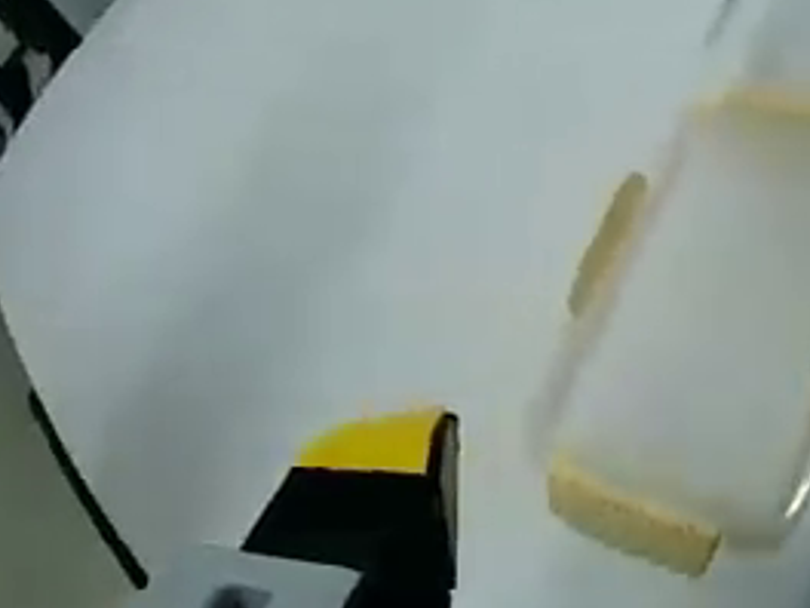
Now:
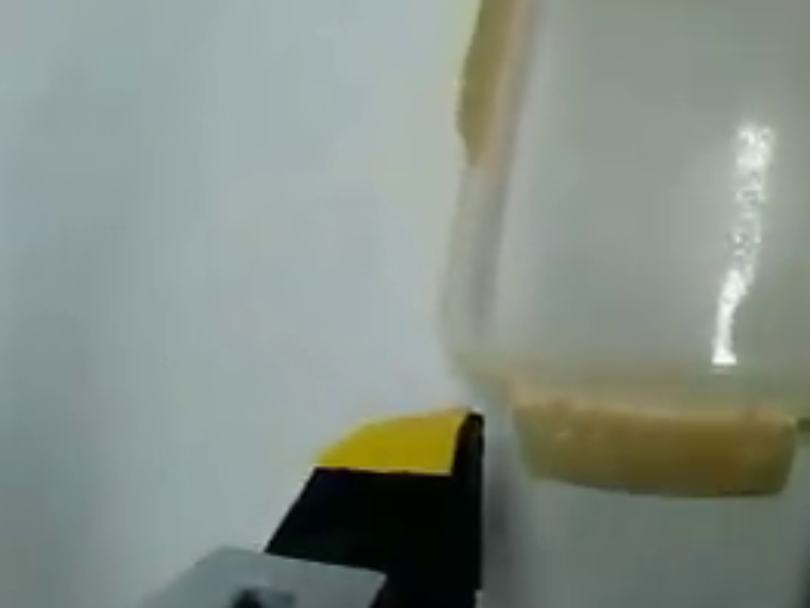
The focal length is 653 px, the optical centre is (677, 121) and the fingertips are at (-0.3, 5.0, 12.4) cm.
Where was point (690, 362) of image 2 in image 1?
[681, 483]
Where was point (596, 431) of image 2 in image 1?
[602, 506]
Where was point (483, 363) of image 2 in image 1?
[548, 450]
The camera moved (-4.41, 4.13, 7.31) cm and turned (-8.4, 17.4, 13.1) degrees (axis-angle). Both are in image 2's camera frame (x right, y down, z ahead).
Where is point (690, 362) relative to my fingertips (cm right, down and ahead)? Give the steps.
Match in image 1: (681, 483)
Lens distortion: significant, but it mostly cancels in the depth
Without the rotation = (681, 483) rotated by (8.4, -17.4, -13.1) degrees = (555, 387)
Parallax in x = 555 - 690 = -135 px
Pixels from centre = 555 - 677 = -122 px
Depth = (focal length · move right - pixels from centre · move ahead) / parallax = (653 · (-4.41) - (-122) · 7.31) / (-135) = (-2879.73 - (-891.82)) / (-135) = -1987.91 / (-135) = 14.7 cm
Right of the camera ≈ 0.3 cm
Down from the camera ≈ 5.7 cm
From the fingertips = (right, down, depth) - fingertips = (0.3, 5.7, 14.7) - (-0.3, 5.0, 12.4) = (0.6, 0.7, 2.3) cm
If I closed now, would that point be between the fingertips? no
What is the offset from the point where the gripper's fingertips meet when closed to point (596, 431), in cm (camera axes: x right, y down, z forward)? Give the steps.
Match in image 1: (602, 506)
Lens distortion: too large to triangulate
Estimated depth ≈ 13.0 cm
Right of the camera ≈ -1.7 cm
Down from the camera ≈ 6.7 cm
From the fingertips = (right, down, depth) - fingertips = (-1.7, 6.7, 13.0) - (-0.3, 5.0, 12.4) = (-1.4, 1.7, 0.6) cm
If I closed now, would that point be between the fingertips? maybe
